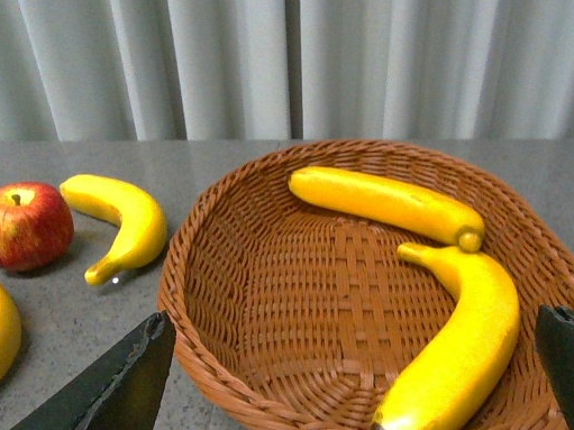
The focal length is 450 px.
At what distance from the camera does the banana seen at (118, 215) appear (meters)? Around 0.426 m.
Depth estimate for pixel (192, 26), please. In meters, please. About 0.608 m from the camera.
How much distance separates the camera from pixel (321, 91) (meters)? It's about 0.645 m away.
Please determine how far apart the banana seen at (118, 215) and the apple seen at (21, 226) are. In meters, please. ~0.084 m
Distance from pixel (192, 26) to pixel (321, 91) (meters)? Around 0.196 m.
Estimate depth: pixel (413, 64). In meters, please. I'd estimate 0.621 m.
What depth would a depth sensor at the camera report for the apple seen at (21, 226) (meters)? 0.362 m.
